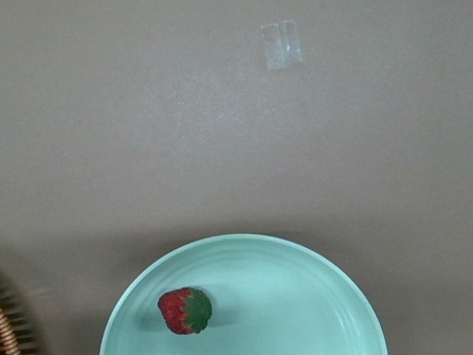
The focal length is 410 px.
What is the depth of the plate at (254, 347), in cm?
27.5
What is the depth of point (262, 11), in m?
0.28
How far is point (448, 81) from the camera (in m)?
0.28
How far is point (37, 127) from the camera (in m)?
0.29
